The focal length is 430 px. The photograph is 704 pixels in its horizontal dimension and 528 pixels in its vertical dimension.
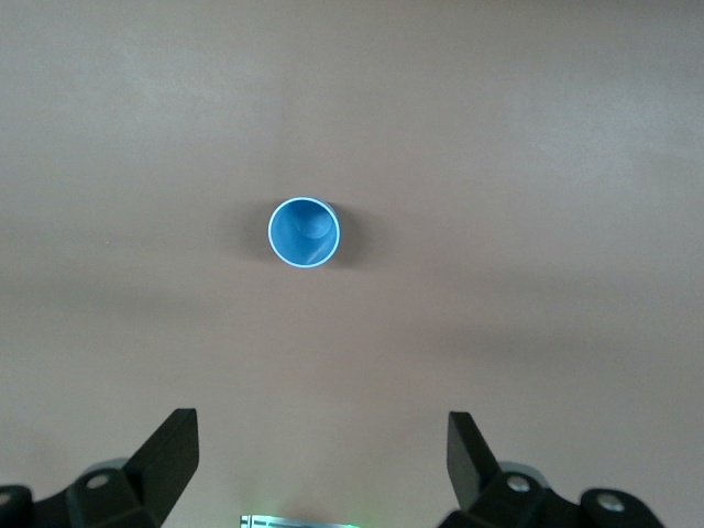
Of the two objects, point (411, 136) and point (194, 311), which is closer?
point (411, 136)

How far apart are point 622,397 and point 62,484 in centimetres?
87.4

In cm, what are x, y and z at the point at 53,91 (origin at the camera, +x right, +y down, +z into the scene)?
(-38.0, -21.9, 53.2)

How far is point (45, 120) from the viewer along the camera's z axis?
21.26 inches

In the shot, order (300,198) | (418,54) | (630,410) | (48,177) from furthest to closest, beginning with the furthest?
(630,410) → (48,177) → (418,54) → (300,198)

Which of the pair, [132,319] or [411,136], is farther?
[132,319]

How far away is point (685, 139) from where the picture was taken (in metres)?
0.536

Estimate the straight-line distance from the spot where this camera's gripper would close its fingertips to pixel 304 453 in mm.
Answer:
543

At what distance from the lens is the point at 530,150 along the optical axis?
543mm

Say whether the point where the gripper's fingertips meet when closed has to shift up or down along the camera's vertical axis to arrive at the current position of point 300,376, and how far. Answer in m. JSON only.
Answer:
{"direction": "down", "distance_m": 0.102}

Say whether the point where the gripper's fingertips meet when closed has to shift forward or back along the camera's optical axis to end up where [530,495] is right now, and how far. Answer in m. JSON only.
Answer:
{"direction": "back", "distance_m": 0.065}

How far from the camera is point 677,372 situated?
612 millimetres

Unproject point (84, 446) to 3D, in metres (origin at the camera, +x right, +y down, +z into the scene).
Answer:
(-0.419, 0.279, 0.653)

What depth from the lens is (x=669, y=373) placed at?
613 mm

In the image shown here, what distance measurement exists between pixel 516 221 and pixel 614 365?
26.4cm

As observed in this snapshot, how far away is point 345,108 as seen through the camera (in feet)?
1.751

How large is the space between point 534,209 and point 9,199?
699 mm

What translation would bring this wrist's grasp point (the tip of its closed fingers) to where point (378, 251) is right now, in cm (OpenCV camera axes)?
(4.3, -7.9, 41.3)

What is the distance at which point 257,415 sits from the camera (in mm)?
637

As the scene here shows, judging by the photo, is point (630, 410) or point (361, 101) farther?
point (630, 410)

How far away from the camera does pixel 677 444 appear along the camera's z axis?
0.640 metres

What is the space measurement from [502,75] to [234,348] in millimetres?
509

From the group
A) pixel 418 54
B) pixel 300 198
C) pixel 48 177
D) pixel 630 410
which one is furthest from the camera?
pixel 630 410

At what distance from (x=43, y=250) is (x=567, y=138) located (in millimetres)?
714

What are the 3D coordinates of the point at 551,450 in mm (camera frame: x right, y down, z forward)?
(301, 282, 645)

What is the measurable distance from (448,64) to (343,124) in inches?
5.79

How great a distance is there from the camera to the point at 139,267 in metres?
0.585
